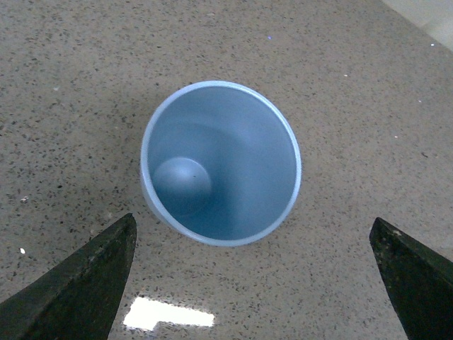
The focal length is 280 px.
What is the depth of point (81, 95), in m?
0.209
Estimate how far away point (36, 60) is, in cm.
20.3
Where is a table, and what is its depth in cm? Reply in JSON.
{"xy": [168, 313], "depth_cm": 20.1}
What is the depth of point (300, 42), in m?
0.303
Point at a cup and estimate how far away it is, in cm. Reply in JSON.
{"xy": [223, 163], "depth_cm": 20.7}
